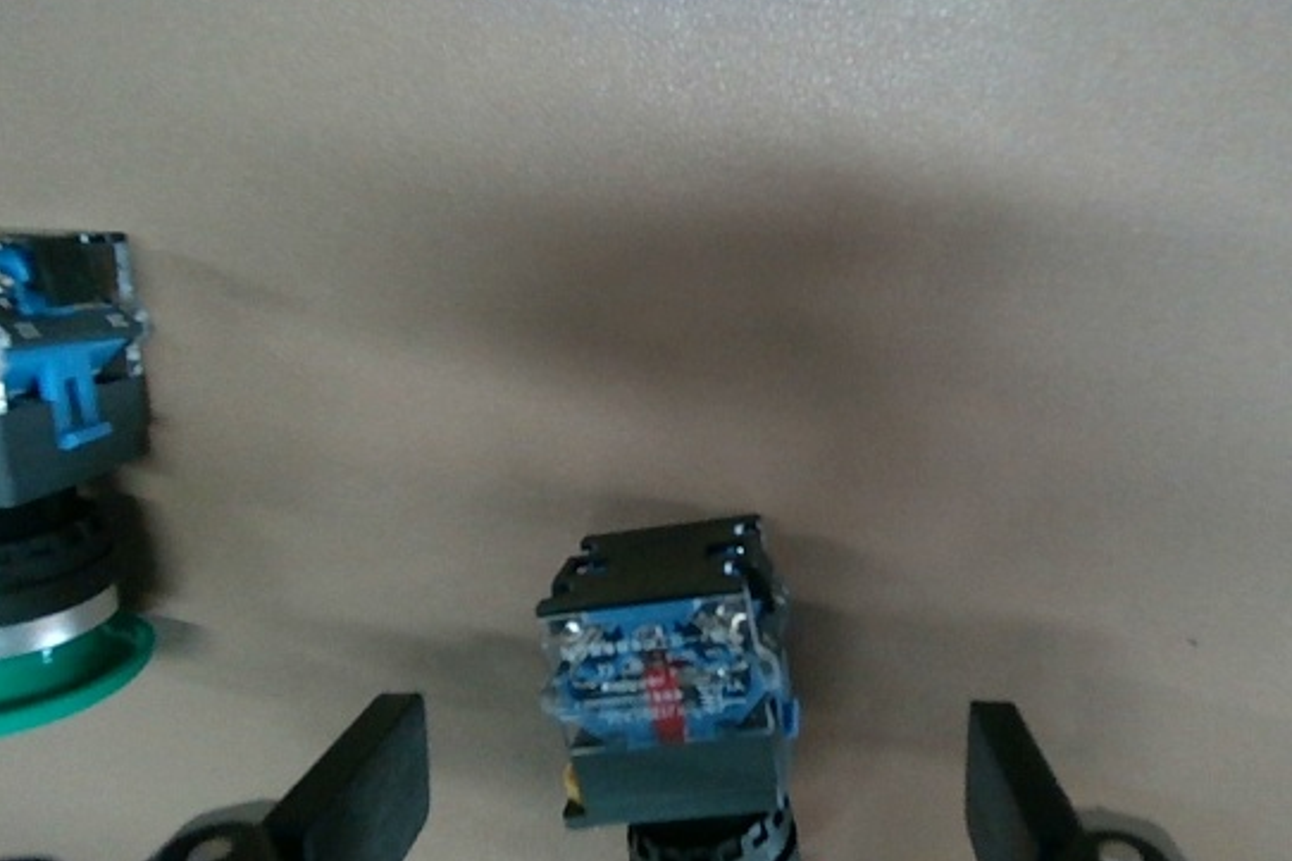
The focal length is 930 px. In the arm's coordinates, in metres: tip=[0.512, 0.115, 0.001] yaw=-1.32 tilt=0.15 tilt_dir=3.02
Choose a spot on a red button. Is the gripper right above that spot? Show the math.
Red button: pixel (678, 707)
Going straight down, the gripper lands at: (705, 723)
Gap right in the picture ~ 0.000 m
Gap up in the picture ~ 0.019 m
Picture right, in the arm's axes = (cos(yaw), sin(yaw)) = (cos(-1.32), sin(-1.32)) = (0.248, -0.969)
Picture up, in the arm's axes = (-sin(yaw), cos(yaw)) = (0.969, 0.248)
Move = gap right * picture right + gap up * picture up = 0.000 * (0.248, -0.969) + 0.019 * (0.969, 0.248) = (0.018, 0.005) m
Target = tip + move = (0.512, 0.115) + (0.018, 0.005) = (0.530, 0.120) m
Length of the move = sqrt(0.018**2 + 0.005**2) = 0.019 m
Lined up (within 0.02 m)? 0.019 < 0.02, so yes
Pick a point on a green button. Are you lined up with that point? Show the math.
Green button: pixel (51, 528)
Going straight down, the gripper lands at: (705, 723)
Gap right in the picture ~ -0.103 m
Gap up in the picture ~ 0.042 m
Picture right, in the arm's axes = (cos(yaw), sin(yaw)) = (cos(-1.32), sin(-1.32)) = (0.248, -0.969)
Picture up, in the arm's axes = (-sin(yaw), cos(yaw)) = (0.969, 0.248)
Move = gap right * picture right + gap up * picture up = -0.103 * (0.248, -0.969) + 0.042 * (0.969, 0.248) = (0.015, 0.110) m
Target = tip + move = (0.512, 0.115) + (0.015, 0.110) = (0.527, 0.225) m
Length of the move = sqrt(0.015**2 + 0.110**2) = 0.111 m
Lined up (within 0.02 m)? 0.111 >= 0.02, so no
